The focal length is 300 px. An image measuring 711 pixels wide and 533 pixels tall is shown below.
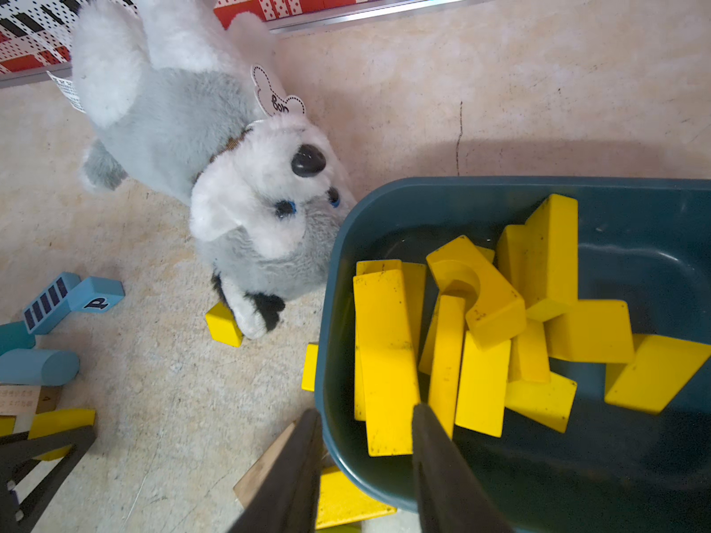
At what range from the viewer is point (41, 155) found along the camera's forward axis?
14.80 inches

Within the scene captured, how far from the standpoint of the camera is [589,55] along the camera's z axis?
0.237 meters

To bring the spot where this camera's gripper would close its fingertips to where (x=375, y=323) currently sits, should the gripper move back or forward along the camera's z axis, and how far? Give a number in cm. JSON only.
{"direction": "forward", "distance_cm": 7.6}

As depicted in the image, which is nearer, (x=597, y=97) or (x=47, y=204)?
(x=597, y=97)

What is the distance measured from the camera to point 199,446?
0.817 ft

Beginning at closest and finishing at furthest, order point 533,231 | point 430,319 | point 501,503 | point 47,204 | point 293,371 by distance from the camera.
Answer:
point 501,503, point 533,231, point 430,319, point 293,371, point 47,204

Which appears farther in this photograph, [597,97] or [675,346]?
[597,97]

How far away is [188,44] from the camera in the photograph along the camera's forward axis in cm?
18.3

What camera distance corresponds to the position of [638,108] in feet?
0.719

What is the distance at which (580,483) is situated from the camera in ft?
0.570

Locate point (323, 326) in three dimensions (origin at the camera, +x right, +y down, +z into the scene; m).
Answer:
(-0.018, 0.032, 0.175)

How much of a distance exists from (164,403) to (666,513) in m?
0.346

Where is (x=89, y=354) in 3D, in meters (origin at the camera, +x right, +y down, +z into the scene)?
(-0.255, 0.079, 0.295)

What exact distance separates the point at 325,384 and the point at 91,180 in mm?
267

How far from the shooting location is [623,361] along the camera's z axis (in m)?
0.142

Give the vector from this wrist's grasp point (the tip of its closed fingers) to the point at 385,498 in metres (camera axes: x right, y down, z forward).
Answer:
(0.011, 0.056, 0.051)

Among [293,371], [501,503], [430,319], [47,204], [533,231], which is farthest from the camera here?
[47,204]

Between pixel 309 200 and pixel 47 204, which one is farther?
pixel 47 204

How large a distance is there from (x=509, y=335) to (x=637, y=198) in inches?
3.83

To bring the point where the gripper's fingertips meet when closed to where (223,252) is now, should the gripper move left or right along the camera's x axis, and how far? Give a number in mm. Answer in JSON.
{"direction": "left", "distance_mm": 83}

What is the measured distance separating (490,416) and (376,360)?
0.070 metres

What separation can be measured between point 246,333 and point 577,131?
0.932 ft

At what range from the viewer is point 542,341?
0.165m

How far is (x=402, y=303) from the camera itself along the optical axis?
0.560 ft

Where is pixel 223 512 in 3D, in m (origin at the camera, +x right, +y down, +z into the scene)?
(-0.101, 0.175, 0.233)

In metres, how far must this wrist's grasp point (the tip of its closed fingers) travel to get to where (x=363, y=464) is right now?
0.080

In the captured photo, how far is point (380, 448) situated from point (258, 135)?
0.174 metres
